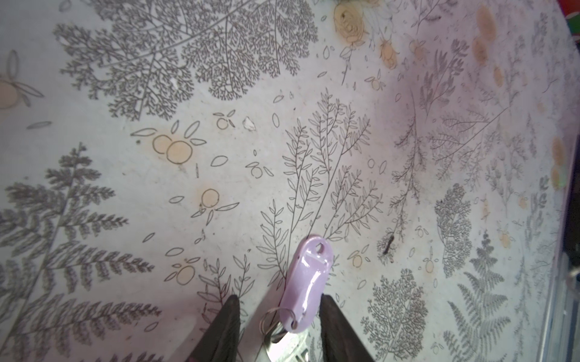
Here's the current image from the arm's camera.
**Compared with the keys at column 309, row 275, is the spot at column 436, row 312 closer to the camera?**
No.

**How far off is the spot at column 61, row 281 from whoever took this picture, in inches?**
Depth: 3.0 in.

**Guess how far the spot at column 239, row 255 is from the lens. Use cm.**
Maybe 10.1 cm.

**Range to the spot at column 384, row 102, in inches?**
5.9 in or so.

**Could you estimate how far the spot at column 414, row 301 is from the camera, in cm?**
About 14.8 cm from the camera.

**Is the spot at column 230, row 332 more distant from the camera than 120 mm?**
No.

